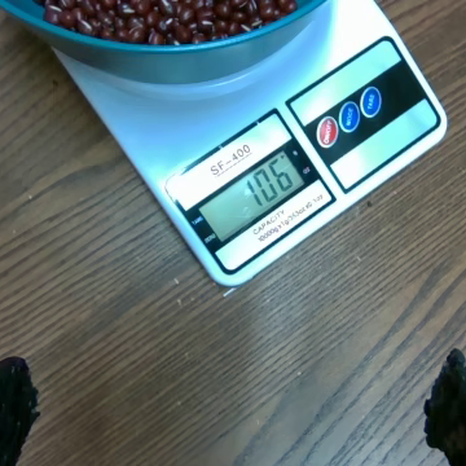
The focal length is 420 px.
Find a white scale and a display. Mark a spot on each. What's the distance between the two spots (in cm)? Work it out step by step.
White scale: at (260, 148), depth: about 20.9 cm
Display: at (263, 187), depth: about 21.0 cm
Difference across the image: about 1.9 cm
Depth difference = 21.0 - 20.9 = 0.1 cm
Straight-line distance = sqrt(difference across the image^2 + depth difference^2) = sqrt(1.9^2 + 0.1^2) = 1.9 cm
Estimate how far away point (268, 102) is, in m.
0.210
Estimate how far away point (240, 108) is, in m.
0.208
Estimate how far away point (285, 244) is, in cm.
21.1
